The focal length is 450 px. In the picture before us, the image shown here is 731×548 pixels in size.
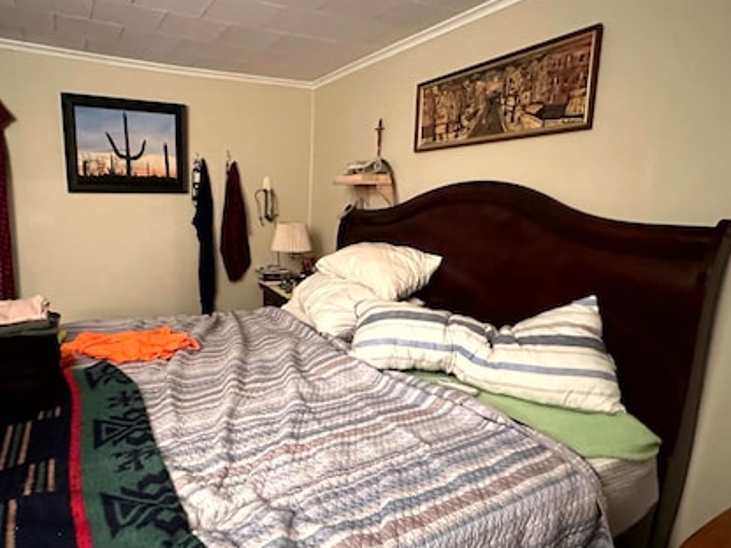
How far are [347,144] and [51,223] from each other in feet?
7.06

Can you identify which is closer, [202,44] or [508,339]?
[508,339]

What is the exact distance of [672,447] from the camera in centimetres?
161

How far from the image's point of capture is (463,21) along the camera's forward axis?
93.7 inches

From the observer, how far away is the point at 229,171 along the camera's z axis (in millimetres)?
3396

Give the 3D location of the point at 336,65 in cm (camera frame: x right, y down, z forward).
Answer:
(-24, -148, 321)

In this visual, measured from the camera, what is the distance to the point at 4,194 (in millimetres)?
2564

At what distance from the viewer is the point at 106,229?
302 centimetres

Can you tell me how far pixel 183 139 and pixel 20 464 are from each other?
8.87 ft

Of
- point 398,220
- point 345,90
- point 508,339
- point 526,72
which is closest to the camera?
point 508,339

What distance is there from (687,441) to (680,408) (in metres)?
0.19

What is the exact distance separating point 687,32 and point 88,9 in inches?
101

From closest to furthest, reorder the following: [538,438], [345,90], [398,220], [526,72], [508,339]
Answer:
[538,438] → [508,339] → [526,72] → [398,220] → [345,90]

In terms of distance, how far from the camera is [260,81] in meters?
3.45

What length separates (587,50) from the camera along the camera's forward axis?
1886 millimetres

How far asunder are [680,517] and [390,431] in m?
1.17

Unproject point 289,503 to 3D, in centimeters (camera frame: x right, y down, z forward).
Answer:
(-18, 52, 97)

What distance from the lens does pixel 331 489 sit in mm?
1032

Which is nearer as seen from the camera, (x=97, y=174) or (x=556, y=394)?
(x=556, y=394)

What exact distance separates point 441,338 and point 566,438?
1.70 ft

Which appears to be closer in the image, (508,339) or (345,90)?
(508,339)

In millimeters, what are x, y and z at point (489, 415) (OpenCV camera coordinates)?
(365, 437, 1419)

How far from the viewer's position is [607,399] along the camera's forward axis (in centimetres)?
152
